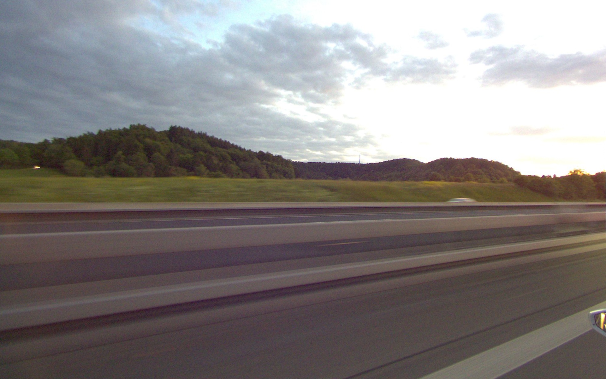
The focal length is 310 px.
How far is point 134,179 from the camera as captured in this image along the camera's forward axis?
39439 mm

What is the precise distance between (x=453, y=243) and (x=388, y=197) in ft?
141

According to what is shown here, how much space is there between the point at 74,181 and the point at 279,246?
43040mm

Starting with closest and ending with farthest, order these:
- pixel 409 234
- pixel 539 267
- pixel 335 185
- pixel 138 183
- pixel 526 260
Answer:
pixel 409 234, pixel 526 260, pixel 539 267, pixel 138 183, pixel 335 185

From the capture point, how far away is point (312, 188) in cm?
4778

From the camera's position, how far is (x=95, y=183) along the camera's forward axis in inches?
1368

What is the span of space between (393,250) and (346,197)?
39123 mm

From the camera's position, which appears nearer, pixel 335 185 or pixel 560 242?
pixel 560 242

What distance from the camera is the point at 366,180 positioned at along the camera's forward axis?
62.6 meters

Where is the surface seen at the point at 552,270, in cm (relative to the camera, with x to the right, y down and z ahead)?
(493, 151, 619)

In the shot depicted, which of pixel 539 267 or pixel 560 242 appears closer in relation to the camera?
pixel 560 242

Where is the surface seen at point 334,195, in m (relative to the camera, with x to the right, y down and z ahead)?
(4.50, 0.55, 47.48)

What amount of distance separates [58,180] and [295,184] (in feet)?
98.2

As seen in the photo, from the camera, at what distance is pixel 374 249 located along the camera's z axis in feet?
27.1

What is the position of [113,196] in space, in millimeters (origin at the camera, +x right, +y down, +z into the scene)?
(-20416, 448, 32990)

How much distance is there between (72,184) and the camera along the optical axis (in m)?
33.8

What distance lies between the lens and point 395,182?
6735 cm

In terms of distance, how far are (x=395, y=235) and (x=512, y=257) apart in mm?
2341

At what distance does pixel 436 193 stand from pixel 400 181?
873cm

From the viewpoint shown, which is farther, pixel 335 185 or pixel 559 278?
pixel 335 185

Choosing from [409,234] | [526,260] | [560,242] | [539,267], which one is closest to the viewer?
[409,234]

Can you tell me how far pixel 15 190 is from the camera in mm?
30164

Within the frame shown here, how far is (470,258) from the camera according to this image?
425cm
